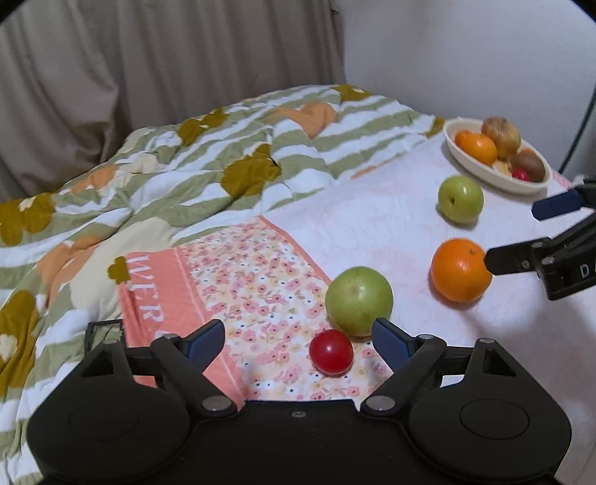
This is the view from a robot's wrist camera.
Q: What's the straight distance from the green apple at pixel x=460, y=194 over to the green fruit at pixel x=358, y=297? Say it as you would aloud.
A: one hundred seventy millimetres
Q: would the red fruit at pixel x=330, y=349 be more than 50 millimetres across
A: nope
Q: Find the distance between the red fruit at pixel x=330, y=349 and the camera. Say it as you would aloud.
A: one hundred eighty-seven millimetres
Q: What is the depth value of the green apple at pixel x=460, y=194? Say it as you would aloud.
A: two hundred fifty millimetres
